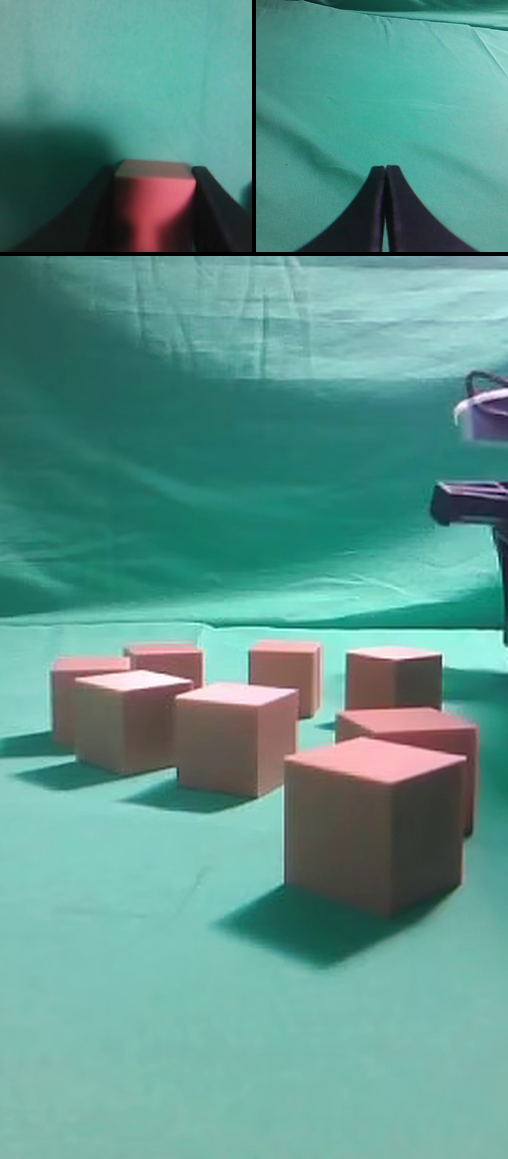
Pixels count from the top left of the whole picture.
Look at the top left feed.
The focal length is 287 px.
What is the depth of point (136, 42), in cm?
13.7
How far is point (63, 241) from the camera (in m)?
0.068
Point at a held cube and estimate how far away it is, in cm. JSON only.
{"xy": [153, 205], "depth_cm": 10.0}
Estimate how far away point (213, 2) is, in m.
0.136
